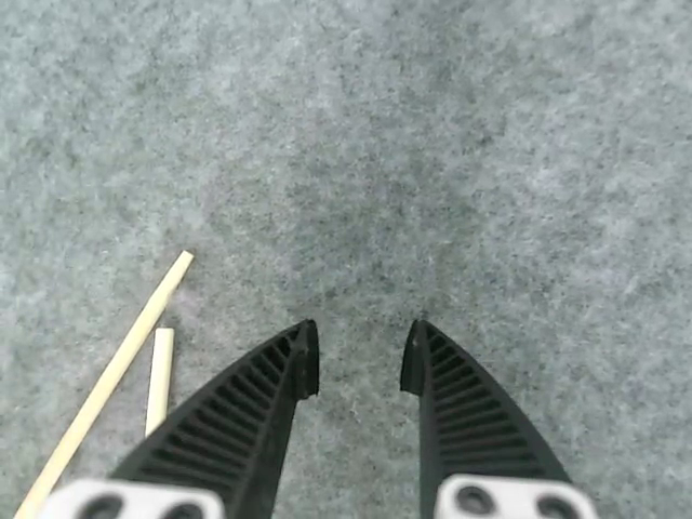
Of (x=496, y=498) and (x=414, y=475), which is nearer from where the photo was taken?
(x=496, y=498)

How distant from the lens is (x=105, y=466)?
160mm

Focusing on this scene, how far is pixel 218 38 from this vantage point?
0.168 m

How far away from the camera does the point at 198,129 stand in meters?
0.166

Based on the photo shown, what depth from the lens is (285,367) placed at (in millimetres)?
111

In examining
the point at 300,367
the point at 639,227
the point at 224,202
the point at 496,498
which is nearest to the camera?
the point at 496,498

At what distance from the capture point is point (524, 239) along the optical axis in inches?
5.64

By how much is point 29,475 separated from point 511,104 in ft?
0.648

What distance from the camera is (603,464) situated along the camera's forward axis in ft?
0.435

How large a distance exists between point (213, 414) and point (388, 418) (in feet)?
0.221

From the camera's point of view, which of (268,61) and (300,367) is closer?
(300,367)

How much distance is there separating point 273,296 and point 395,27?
0.307 feet

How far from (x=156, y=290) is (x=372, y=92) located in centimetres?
9.5

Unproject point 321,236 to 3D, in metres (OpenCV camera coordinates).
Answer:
(-0.006, -0.005, 0.154)

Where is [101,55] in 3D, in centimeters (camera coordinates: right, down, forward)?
(-8.5, -7.0, 17.6)

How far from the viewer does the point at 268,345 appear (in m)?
0.116

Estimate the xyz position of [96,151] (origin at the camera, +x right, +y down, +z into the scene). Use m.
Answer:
(-0.085, -0.035, 0.172)

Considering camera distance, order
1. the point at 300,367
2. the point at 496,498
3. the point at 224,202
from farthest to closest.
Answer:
1. the point at 224,202
2. the point at 300,367
3. the point at 496,498

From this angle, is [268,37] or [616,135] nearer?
[616,135]

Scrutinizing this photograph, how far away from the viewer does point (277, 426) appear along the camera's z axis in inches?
3.92

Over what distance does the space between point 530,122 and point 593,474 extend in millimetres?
100

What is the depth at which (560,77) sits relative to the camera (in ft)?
0.477
